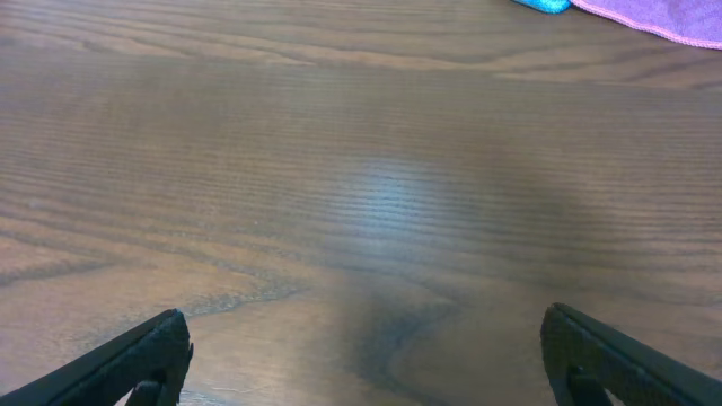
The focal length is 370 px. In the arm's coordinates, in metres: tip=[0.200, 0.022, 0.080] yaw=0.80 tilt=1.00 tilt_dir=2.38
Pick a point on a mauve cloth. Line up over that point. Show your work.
Mauve cloth: at (683, 20)
Spot straight below the gripper: (362, 382)
Gap right in the picture ~ 0.257 m
Gap up in the picture ~ 0.258 m
Picture right, in the arm's axes = (cos(yaw), sin(yaw)) = (cos(0.80), sin(0.80)) = (0.697, 0.717)
Picture up, in the arm's axes = (-sin(yaw), cos(yaw)) = (-0.717, 0.697)
Move = gap right * picture right + gap up * picture up = 0.257 * (0.697, 0.717) + 0.258 * (-0.717, 0.697) = (-0.006, 0.364) m
New position = tip + move = (0.200, 0.022) + (-0.006, 0.364) = (0.194, 0.386) m
Length of the move = sqrt((-0.006)**2 + 0.364**2) = 0.364 m
Already lined up (within 0.02 m)? 0.364 >= 0.02, so no
